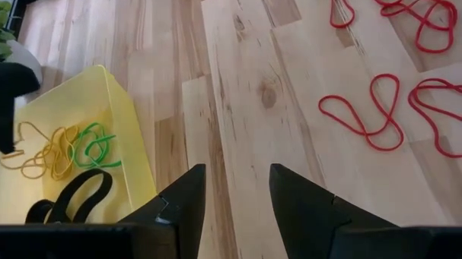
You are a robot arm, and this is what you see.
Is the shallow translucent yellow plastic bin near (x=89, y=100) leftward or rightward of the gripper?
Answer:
left
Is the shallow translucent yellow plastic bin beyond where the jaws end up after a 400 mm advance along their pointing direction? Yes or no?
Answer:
no
